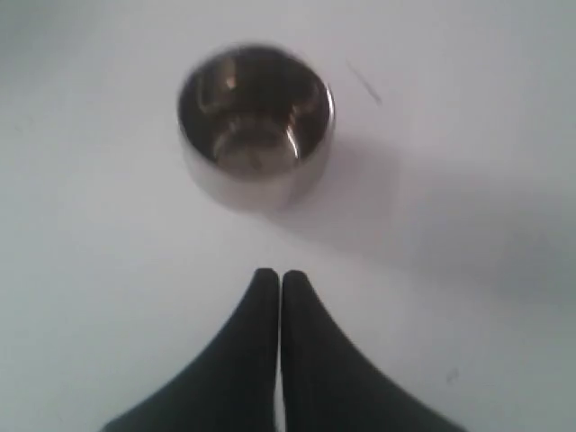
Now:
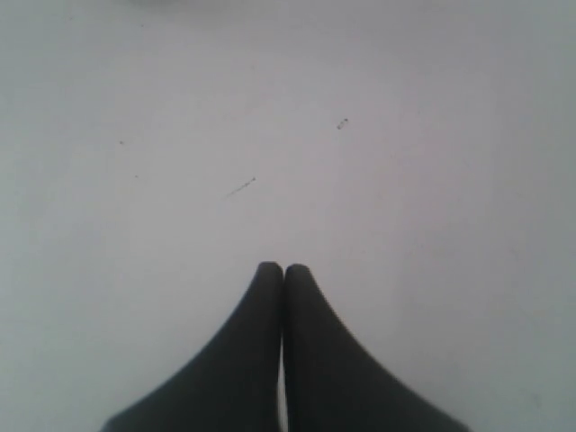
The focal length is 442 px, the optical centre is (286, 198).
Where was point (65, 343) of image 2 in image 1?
out of view
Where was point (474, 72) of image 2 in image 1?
out of view
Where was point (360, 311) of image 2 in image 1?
out of view
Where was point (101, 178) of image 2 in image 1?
hidden
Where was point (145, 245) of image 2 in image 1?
out of view
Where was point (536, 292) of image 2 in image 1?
out of view
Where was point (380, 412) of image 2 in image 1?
on the gripper
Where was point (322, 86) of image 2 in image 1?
[440, 321]
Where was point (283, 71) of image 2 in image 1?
[401, 296]
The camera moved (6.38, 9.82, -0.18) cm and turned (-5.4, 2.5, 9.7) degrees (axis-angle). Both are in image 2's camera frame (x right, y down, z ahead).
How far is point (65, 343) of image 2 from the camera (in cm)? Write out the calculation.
Same point in image 1: out of view, so can't triangulate
Estimated depth ≈ 22.9 cm
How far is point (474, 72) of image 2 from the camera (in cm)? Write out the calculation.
Same point in image 1: out of view, so can't triangulate
Estimated depth ≈ 27.2 cm
